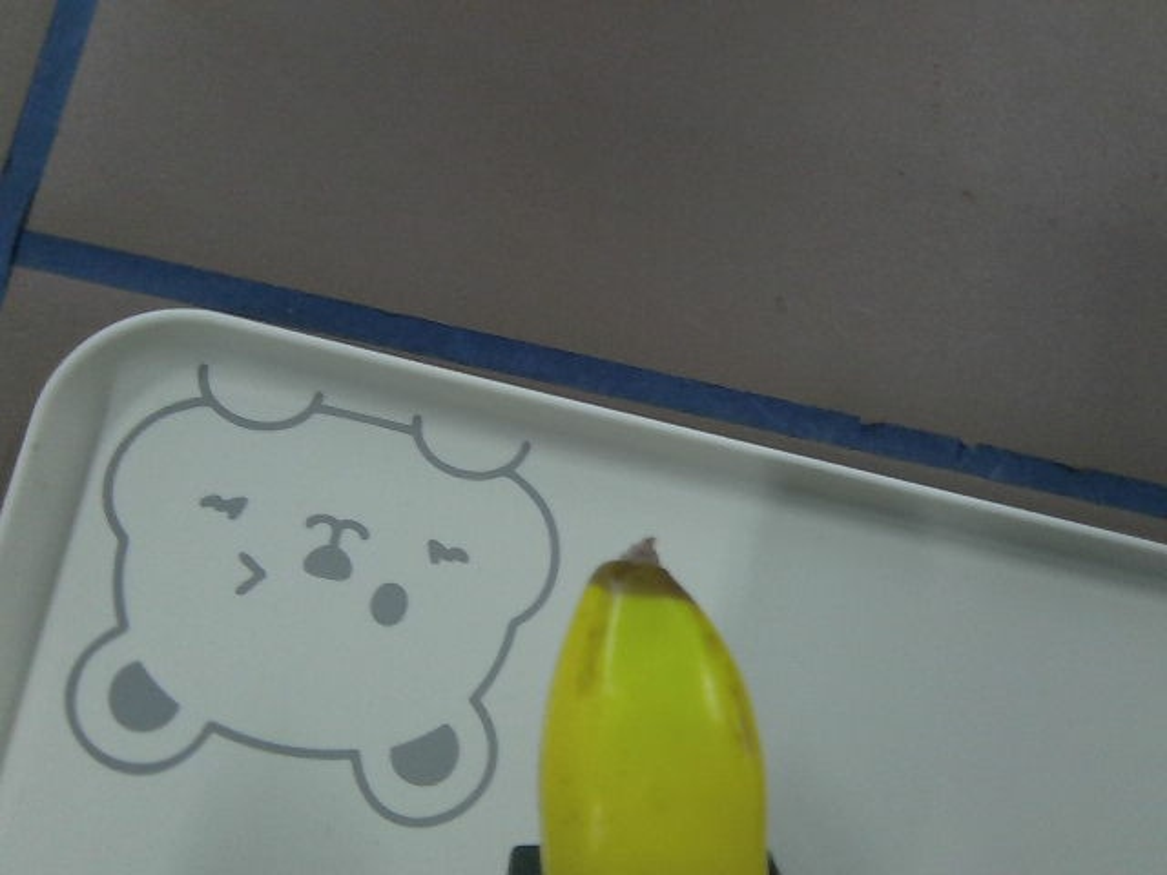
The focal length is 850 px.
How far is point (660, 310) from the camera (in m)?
0.232
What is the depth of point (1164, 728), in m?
0.228
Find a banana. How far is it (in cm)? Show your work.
Position in the image: (650, 757)
Edges: (547, 707), (750, 707)
Size in pixels = 750 - 547 = 203 px
Real size ≈ 3.3 cm
Depth = focal length * real size / size in pixels = 850 * 3.3 / 203 = 13.8 cm
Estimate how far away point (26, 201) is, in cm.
21.6
